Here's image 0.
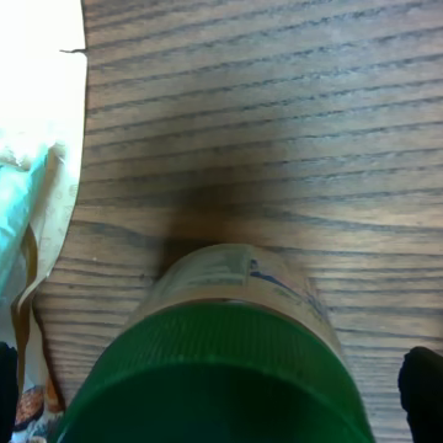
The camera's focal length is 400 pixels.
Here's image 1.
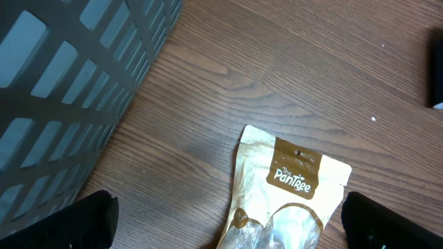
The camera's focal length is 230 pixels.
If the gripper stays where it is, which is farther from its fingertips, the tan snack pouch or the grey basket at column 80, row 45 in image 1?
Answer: The tan snack pouch.
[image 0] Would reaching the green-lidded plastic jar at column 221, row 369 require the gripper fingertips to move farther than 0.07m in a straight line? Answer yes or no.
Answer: No.
